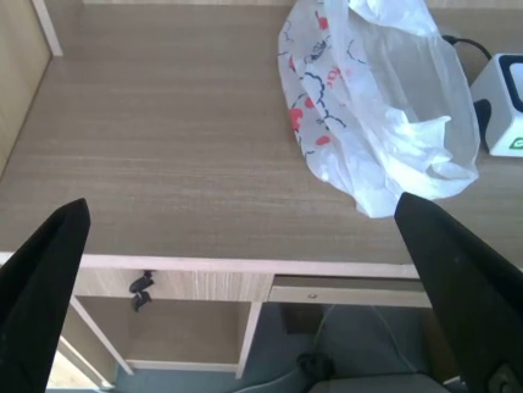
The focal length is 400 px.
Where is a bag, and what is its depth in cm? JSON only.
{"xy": [374, 110], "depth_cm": 34.8}
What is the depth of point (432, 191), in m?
0.364
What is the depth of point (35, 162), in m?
0.458
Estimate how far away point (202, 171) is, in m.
0.454
